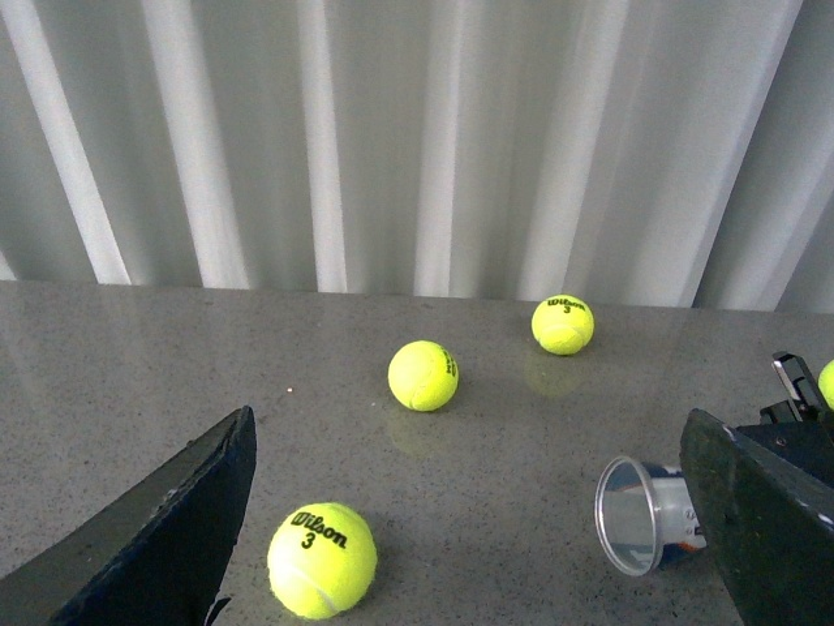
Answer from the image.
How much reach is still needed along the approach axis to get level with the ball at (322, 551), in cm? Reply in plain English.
The forward offset of the ball at (322, 551) from the gripper's fingertips along the gripper's pointing direction is 11.9 cm.

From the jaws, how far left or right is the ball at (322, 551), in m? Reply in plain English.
Compared with the fingertips, the ball at (322, 551) sits off to the side by 0.064 m left.

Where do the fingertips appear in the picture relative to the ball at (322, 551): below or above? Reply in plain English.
In the picture, the fingertips are above the ball at (322, 551).

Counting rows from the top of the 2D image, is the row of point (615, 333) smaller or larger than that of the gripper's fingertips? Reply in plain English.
The row number is smaller for point (615, 333).

